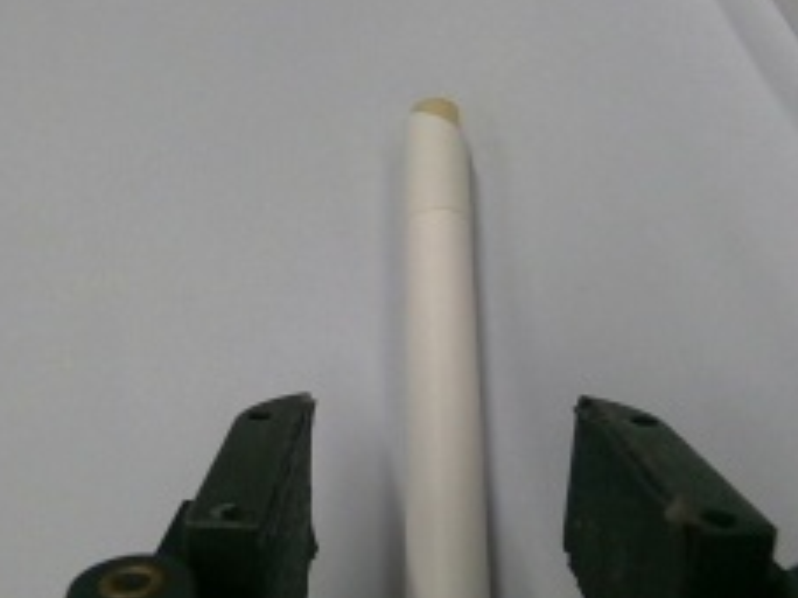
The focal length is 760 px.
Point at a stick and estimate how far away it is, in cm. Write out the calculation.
Location: (449, 452)
Edge pixels: (407, 458), (484, 458)
Size in pixels = 484 - 407 = 77 px
True size: about 1.2 cm
Depth = focal length * true size / size in pixels = 760 * 1.2 / 77 = 11.8 cm
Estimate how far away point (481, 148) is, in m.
0.155
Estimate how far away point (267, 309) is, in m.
0.144
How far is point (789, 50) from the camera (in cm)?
15.9
